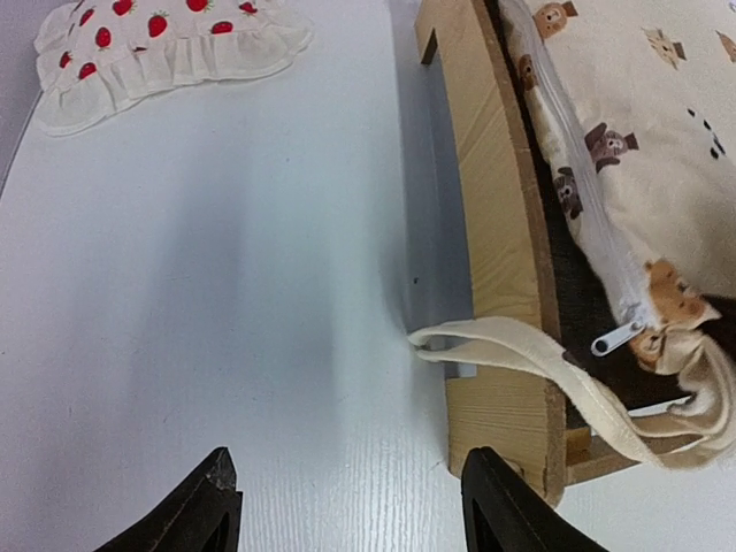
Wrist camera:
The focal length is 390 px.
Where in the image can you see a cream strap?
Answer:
(521,345)
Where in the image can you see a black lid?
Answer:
Can't see any black lid.
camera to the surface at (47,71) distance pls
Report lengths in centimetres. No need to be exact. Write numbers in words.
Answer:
Twenty-four centimetres.
